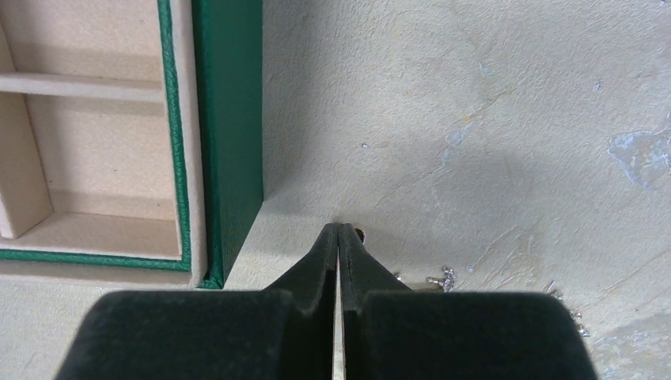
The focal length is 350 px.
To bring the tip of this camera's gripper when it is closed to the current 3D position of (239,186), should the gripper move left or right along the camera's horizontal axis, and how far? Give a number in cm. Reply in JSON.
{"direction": "left", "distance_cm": 3.0}

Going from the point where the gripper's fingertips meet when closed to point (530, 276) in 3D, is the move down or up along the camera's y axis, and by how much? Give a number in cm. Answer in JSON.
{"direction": "down", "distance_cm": 2.4}

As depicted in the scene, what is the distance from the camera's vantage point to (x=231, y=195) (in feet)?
0.318

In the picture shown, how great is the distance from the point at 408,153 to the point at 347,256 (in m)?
0.058

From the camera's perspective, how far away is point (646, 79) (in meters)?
0.131

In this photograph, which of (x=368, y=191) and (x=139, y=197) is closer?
(x=139, y=197)

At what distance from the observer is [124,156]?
3.81 inches

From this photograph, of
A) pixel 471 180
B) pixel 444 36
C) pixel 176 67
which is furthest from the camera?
pixel 471 180

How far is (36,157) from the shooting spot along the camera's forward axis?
93 mm

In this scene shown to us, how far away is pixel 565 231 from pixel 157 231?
0.167 metres

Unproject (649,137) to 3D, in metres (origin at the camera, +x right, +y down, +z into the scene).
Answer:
(0.127, -0.024, 0.140)

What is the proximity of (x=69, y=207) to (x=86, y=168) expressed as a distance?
0.047ft

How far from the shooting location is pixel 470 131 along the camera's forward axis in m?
0.138

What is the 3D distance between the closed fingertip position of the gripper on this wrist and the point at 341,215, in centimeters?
0.7

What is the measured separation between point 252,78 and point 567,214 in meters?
0.145

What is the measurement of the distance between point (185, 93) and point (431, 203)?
0.360ft

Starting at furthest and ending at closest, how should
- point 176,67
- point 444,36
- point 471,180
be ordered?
point 471,180 → point 444,36 → point 176,67

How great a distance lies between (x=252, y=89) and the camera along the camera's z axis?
0.112 metres

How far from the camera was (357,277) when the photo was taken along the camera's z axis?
3.41 inches

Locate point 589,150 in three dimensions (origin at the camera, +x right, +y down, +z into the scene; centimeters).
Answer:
(10.4, -1.9, 14.2)

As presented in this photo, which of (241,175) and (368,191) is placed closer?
(241,175)

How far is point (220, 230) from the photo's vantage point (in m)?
0.089

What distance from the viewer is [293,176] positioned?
0.144 meters

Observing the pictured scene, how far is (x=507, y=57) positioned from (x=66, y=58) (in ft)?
0.455

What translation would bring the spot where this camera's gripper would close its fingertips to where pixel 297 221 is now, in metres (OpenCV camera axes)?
(-0.018, -0.004, 0.003)

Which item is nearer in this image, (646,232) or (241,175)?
(241,175)

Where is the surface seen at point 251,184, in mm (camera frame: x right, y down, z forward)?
(-32, -4, 122)
